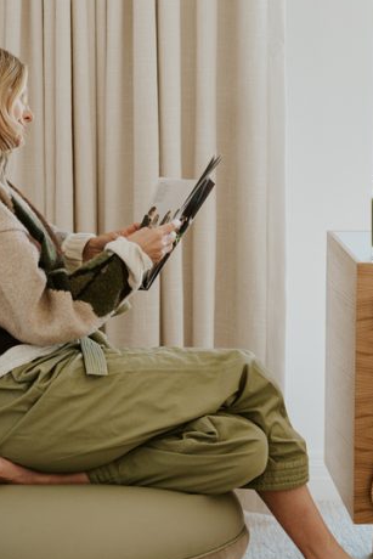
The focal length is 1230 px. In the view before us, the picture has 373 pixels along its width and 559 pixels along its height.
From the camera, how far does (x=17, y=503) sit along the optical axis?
2.15 meters

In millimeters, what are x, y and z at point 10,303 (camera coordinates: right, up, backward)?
(-311, -42, -2163)

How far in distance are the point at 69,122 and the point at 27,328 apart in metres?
1.03

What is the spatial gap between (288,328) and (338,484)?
2.29ft

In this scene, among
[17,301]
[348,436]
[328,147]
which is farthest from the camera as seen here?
[328,147]

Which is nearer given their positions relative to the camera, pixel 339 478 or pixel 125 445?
pixel 125 445

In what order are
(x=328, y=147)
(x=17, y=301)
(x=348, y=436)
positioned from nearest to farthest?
1. (x=17, y=301)
2. (x=348, y=436)
3. (x=328, y=147)

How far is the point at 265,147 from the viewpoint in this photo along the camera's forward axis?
317cm

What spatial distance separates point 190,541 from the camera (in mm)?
2193

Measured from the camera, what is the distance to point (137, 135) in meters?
3.08

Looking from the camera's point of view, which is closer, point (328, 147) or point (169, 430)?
point (169, 430)

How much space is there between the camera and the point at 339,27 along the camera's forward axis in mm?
3348

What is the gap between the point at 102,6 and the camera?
3.08 m

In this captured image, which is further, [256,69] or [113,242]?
[256,69]

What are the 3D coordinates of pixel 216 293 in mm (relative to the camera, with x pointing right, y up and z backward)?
(79, -36, -3273)

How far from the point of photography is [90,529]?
2.12 m

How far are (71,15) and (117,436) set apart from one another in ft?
4.25

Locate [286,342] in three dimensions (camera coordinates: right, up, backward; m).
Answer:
(0.27, -0.17, -3.43)

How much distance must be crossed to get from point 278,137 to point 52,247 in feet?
3.45

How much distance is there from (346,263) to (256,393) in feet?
1.54

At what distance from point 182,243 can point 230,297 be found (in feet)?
0.64

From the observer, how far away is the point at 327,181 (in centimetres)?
342

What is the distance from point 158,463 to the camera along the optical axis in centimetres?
224
